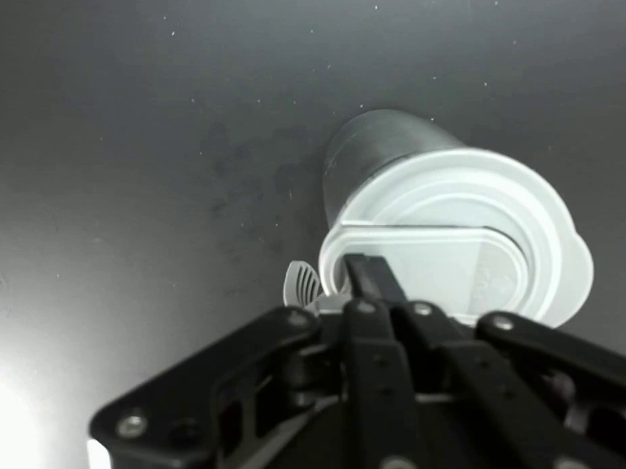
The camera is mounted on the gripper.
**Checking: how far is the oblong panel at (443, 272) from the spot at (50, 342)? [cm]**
~42.5cm

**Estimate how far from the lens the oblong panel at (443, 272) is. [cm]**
~18.8cm

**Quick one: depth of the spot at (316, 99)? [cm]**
~39.5cm

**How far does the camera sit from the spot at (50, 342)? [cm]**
~46.8cm

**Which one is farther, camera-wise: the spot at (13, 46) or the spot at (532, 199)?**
the spot at (13, 46)

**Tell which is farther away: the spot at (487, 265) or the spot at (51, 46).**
the spot at (51, 46)

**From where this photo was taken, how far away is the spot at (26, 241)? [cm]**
~43.7cm

